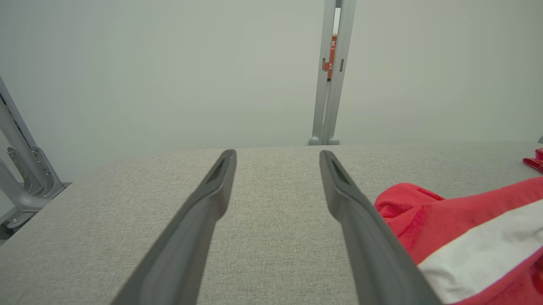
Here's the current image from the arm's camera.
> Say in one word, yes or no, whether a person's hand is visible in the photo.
No
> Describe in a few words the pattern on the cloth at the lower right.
Broad red and white bands
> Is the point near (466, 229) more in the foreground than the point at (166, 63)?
yes
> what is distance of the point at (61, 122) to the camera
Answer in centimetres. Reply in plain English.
Roughly 65.3 cm.
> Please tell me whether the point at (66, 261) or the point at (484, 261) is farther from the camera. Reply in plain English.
That would be the point at (66, 261).
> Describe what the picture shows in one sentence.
Two grey gripper fingers reach over a pale, speckled surface with a red and white cloth on the right, while metal frame parts stand against a plain light background.
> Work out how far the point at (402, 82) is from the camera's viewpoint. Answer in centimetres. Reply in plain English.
64.5 cm.
